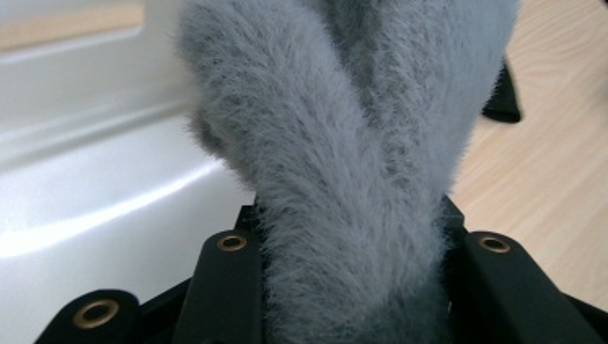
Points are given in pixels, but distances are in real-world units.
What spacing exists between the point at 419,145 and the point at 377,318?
0.037 metres

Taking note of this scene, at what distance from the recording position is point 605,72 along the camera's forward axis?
44.6 cm

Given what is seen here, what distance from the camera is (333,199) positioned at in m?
0.072

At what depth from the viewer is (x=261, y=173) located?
3.01 inches

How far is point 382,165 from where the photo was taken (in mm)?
75

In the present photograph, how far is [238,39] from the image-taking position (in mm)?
77

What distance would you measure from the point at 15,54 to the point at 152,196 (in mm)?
106

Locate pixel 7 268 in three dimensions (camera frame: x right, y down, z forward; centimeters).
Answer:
(-15.4, 5.0, 18.6)

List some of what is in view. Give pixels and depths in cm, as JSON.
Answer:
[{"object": "mitten", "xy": [356, 172], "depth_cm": 7.3}]

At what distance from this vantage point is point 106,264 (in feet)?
0.656

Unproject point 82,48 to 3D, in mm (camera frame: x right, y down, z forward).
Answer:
(-129, -72, 205)

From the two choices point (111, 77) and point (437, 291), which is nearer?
point (437, 291)

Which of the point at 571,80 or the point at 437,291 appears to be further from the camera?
the point at 571,80

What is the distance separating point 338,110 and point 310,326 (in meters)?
0.044

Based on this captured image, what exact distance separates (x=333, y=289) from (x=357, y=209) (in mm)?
16

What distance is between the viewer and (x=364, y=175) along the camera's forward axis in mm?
73

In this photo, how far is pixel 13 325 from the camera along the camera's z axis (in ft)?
0.586

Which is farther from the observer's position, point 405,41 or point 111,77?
point 111,77
